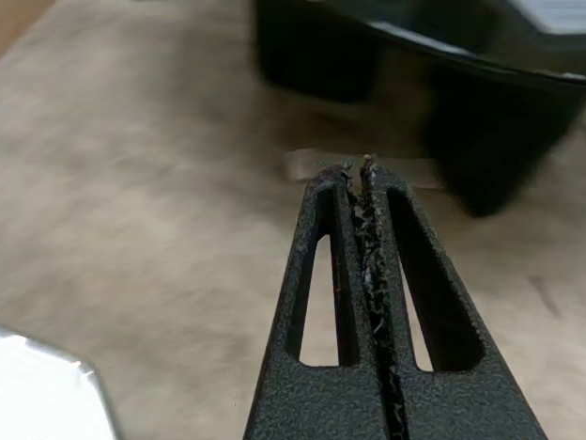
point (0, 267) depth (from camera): 84.3 cm
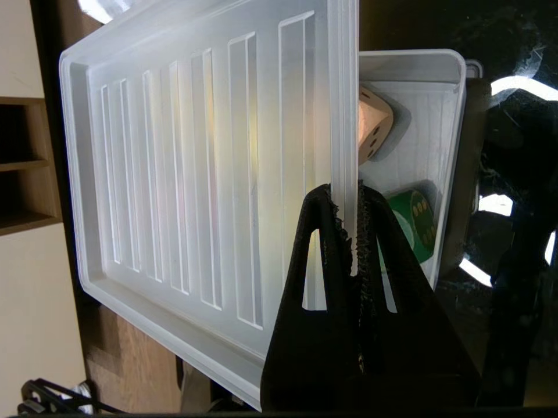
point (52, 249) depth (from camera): 116.2 cm
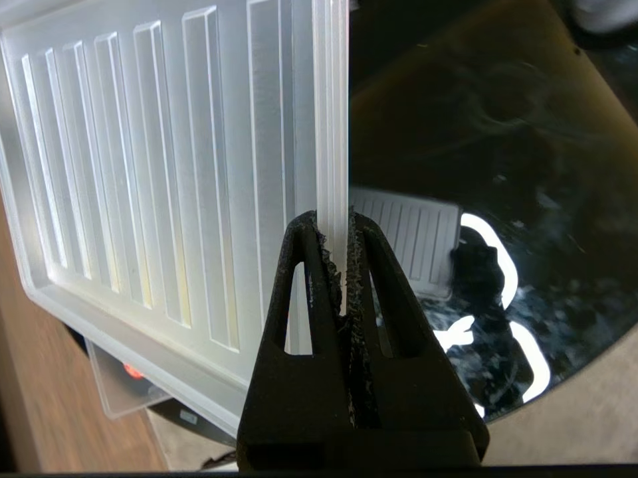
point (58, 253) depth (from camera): 27.6 cm
